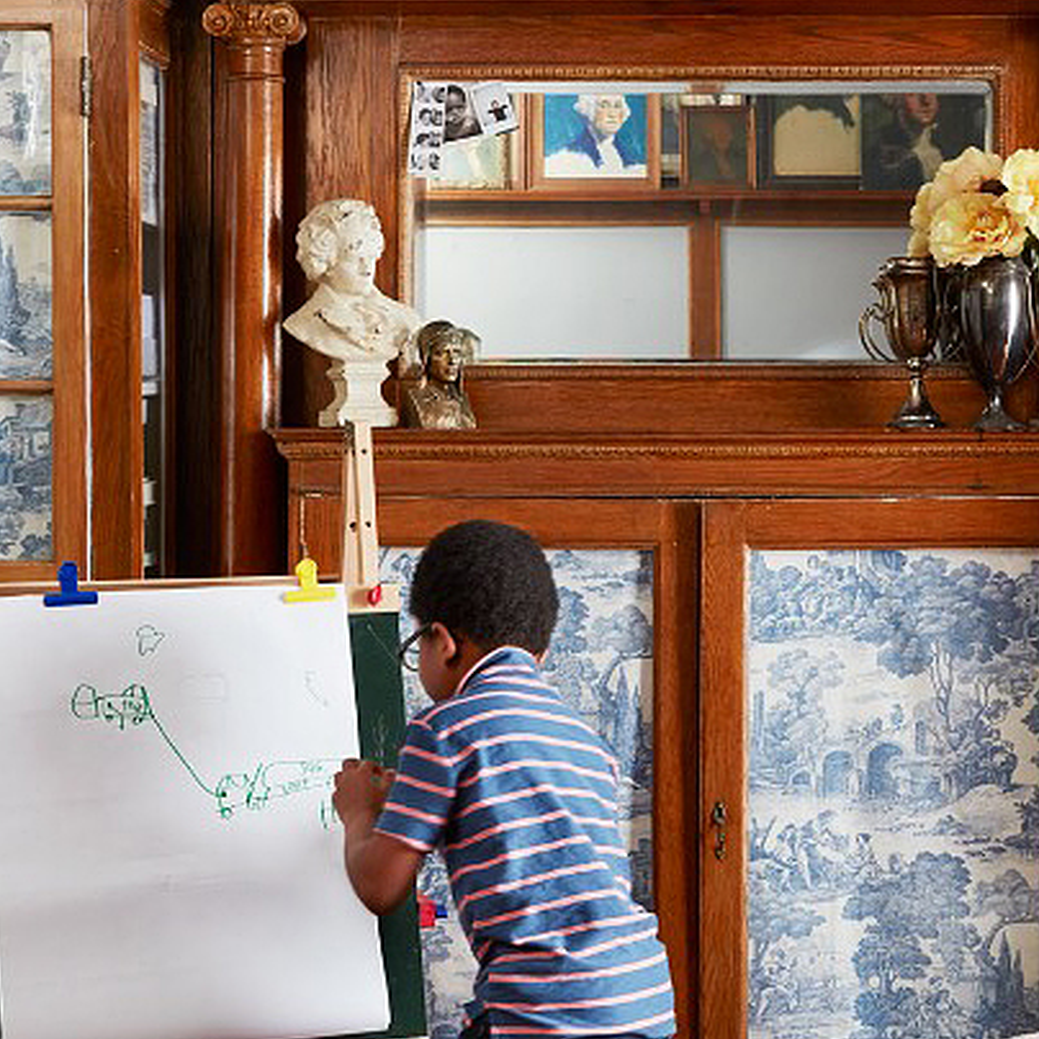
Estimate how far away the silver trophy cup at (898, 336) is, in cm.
369.3
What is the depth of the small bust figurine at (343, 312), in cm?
368.4
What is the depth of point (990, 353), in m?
3.63
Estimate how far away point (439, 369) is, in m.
3.73
